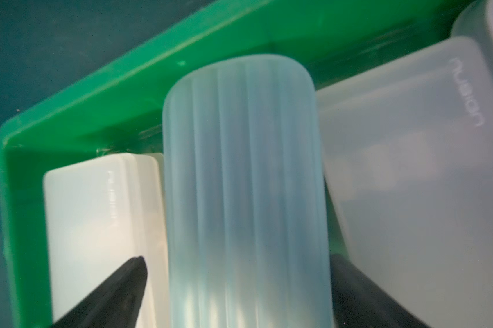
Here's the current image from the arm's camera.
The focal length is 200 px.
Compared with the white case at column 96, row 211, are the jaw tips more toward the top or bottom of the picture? bottom
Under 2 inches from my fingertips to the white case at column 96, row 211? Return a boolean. false
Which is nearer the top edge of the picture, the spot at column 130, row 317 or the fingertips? the fingertips
